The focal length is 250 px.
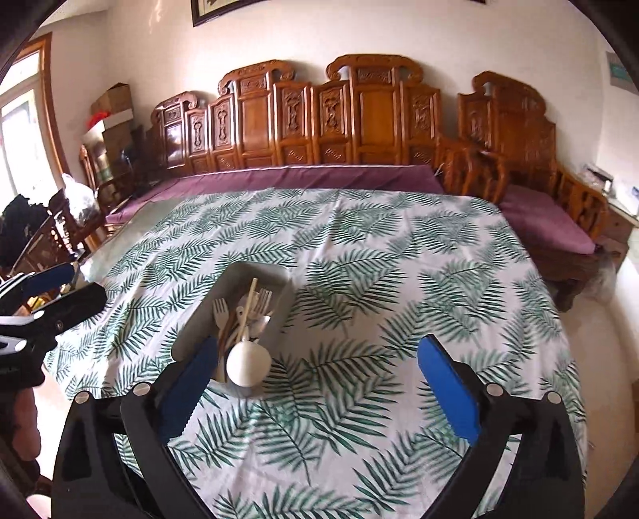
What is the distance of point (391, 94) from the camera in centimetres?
100.6

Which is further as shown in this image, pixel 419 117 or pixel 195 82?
pixel 195 82

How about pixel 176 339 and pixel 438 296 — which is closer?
pixel 176 339

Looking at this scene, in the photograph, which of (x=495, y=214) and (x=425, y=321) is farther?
(x=495, y=214)

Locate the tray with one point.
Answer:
(279, 295)

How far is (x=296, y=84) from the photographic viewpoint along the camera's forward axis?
1087mm

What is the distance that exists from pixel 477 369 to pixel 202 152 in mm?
1786

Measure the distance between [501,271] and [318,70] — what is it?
134.4 cm

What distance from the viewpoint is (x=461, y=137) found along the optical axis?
1.017 meters

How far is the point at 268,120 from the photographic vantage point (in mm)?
1228

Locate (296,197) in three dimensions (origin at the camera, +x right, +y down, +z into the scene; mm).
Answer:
(-63, -211, 700)

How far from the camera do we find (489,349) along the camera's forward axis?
290 millimetres

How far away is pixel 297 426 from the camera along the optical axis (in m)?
0.251

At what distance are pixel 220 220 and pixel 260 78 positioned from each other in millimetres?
1076

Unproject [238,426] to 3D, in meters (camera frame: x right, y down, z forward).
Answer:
(-0.099, 0.195, 0.249)

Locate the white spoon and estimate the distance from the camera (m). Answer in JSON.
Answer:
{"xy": [247, 365], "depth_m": 0.249}

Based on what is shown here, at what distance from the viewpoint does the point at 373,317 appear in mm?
364

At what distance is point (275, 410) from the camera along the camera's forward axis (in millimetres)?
267

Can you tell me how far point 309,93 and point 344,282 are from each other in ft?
3.953
